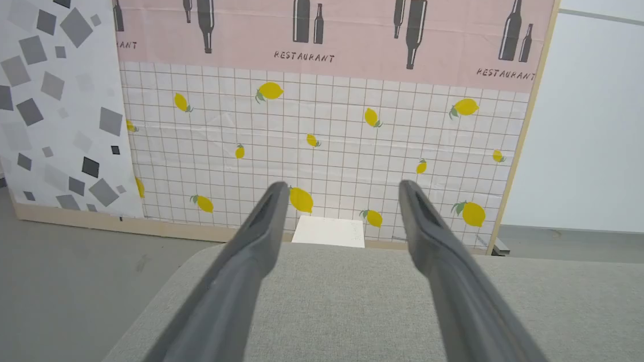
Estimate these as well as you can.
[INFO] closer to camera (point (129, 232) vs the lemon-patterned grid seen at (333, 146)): the lemon-patterned grid seen at (333, 146)
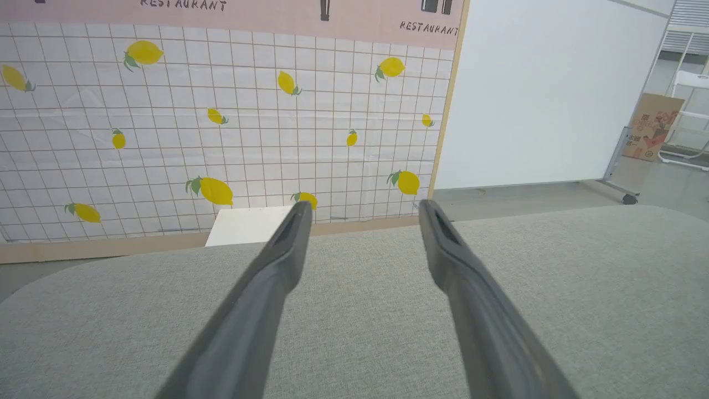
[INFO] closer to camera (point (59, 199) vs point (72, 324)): point (72, 324)
